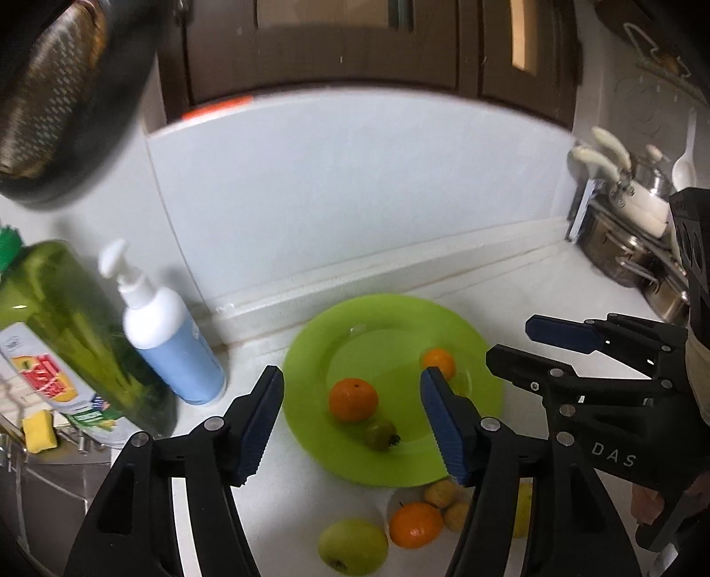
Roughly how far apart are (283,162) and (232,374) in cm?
22.7

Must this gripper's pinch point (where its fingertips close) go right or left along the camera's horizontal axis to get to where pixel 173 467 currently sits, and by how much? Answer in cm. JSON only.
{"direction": "left", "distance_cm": 5.6}

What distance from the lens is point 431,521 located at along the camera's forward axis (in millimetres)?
141

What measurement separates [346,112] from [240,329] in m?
0.257

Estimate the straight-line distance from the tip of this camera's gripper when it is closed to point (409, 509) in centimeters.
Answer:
12.5

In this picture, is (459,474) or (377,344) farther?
(377,344)

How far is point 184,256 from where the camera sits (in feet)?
0.758

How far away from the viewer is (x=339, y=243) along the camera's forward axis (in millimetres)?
298

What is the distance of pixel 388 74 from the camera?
0.788 ft

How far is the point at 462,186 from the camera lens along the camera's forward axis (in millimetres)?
309

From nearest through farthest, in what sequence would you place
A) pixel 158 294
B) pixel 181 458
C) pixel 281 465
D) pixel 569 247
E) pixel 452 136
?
pixel 181 458, pixel 158 294, pixel 281 465, pixel 452 136, pixel 569 247

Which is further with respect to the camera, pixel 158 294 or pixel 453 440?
pixel 158 294

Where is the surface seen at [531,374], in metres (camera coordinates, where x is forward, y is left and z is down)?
(0.111, -0.090, 0.036)

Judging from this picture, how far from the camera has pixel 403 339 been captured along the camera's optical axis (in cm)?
30.2

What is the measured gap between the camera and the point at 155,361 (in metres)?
0.176

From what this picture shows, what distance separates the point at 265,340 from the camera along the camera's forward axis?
0.314m

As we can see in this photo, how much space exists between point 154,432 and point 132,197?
0.723 ft

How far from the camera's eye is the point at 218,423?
0.242 feet

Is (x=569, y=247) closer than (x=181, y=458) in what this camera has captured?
No

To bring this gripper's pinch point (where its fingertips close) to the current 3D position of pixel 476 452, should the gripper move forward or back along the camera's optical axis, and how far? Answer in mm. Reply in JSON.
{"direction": "back", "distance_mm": 63}

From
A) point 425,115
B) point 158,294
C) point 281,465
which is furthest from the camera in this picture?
point 425,115

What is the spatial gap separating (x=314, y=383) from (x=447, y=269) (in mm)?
246

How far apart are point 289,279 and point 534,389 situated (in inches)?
10.28

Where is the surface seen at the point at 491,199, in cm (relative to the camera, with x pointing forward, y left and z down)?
(34.4, -20.5, -14.9)

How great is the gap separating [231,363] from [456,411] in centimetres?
27.2

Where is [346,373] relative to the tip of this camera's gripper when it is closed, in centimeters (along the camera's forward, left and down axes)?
(14.2, 0.5, 3.9)

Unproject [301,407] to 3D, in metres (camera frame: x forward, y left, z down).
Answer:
(0.233, 0.045, 0.097)
